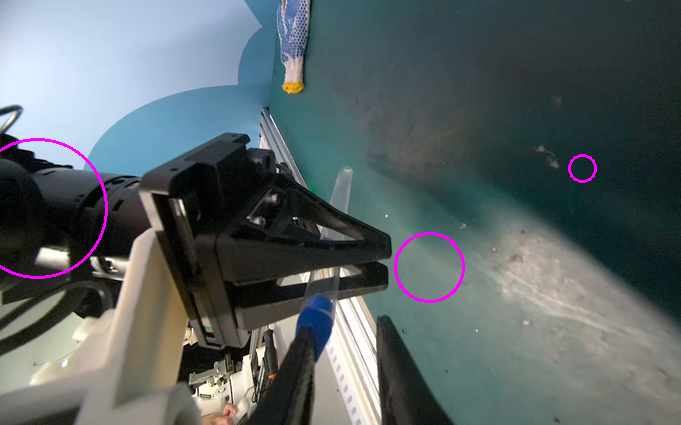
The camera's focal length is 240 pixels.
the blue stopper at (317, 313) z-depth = 9.2cm.
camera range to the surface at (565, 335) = 11.1cm.
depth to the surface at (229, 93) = 52.8cm.
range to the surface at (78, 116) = 46.0cm.
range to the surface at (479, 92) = 14.0cm.
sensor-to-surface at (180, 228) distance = 9.4cm.
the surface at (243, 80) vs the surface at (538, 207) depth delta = 40.4cm.
